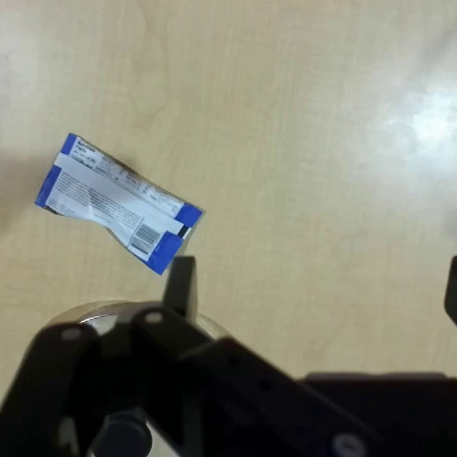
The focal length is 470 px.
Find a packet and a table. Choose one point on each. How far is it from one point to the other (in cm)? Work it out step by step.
Packet: pixel (113, 201), depth ≈ 41.8 cm
Table: pixel (324, 185), depth ≈ 43.9 cm
Gap in the image plane ≈ 19.3 cm
Depth gap = 43.9 − 41.8 = 2.1 cm
Distance = √(gap in the image plane² + depth gap²) = √(19.3² + 2.1²) = 19.4 cm
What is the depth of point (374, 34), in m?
0.408
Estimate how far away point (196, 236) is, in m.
0.448
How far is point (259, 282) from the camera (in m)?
0.461
